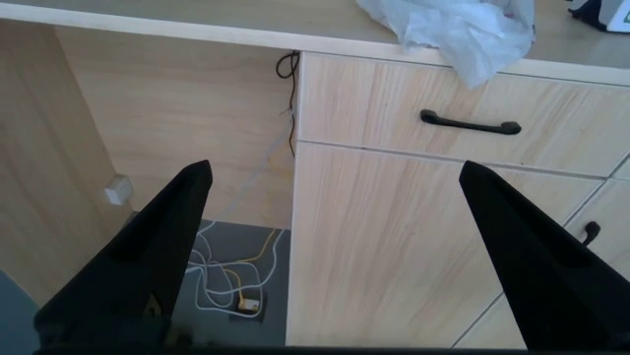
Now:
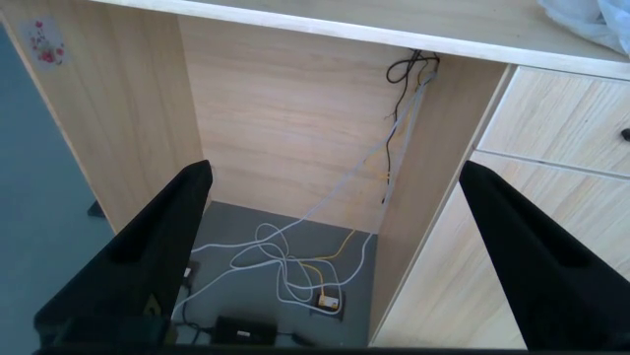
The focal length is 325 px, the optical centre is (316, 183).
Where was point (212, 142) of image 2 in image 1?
[119, 151]
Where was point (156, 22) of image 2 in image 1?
[18, 26]
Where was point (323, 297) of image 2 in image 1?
[243, 300]
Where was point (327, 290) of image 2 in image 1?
[246, 293]
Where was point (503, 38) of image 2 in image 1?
[288, 26]
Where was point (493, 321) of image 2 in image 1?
[384, 310]
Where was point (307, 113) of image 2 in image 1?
[207, 115]
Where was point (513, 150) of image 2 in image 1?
[332, 138]
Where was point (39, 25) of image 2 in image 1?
out of view
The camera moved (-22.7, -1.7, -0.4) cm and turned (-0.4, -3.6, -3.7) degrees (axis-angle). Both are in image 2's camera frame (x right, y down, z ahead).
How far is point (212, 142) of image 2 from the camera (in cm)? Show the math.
Match in image 1: (119, 151)
Lens distortion: small
Without the rotation = (119, 151) rotated by (0.4, 3.6, 3.7) degrees = (148, 138)
Disparity in x = 148 - 212 = -64 px
Pixels from centre = 148 - 316 = -168 px
Depth = (focal length * move right - pixels from centre * move ahead) / disparity = (325 * (-22.7) - (-168) * (-0.4)) / (-64) = (-7377.5 - 67.2) / (-64) = -7444.7 / (-64) = 116.3 cm
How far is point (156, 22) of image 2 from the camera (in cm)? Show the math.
Match in image 1: (18, 26)
Lens distortion: small
Without the rotation = (18, 26) rotated by (0.4, 3.6, 3.7) degrees = (63, 14)
Disparity in x = 63 - 156 = -93 px
Pixels from centre = 63 - 316 = -253 px
Depth = (focal length * move right - pixels from centre * move ahead) / disparity = (325 * (-22.7) - (-253) * (-0.4)) / (-93) = (-7377.5 - 101.2) / (-93) = -7478.7 / (-93) = 80.4 cm
